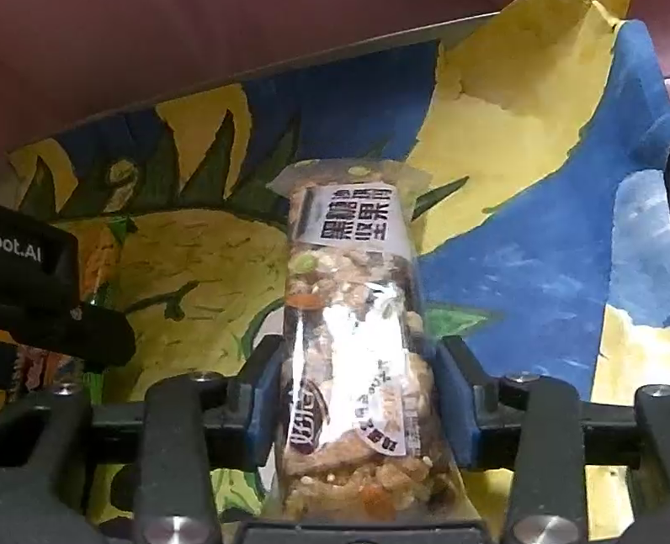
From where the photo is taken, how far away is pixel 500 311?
0.182m

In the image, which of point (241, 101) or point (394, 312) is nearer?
point (394, 312)

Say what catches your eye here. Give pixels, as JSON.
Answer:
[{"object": "clear-wrapped nut bar", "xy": [356, 336]}]

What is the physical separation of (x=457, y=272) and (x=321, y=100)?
0.417ft

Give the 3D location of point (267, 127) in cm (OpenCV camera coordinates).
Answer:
(-3.3, -6.9, 29.8)

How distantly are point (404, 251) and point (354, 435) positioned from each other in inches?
2.02

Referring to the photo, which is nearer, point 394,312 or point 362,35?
point 394,312

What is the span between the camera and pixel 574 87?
0.735 feet

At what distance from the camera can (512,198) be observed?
21.6 cm

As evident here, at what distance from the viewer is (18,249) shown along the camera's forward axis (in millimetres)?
135

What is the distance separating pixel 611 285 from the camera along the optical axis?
15.9 cm

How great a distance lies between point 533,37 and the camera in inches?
9.45

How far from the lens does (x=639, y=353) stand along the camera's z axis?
5.59 inches

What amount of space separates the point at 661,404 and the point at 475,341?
0.310 feet

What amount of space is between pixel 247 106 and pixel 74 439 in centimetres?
24.6

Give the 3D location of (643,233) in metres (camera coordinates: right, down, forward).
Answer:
(0.086, -0.009, 0.160)

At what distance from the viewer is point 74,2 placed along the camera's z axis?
1.036 feet

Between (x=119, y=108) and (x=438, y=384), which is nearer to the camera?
(x=438, y=384)
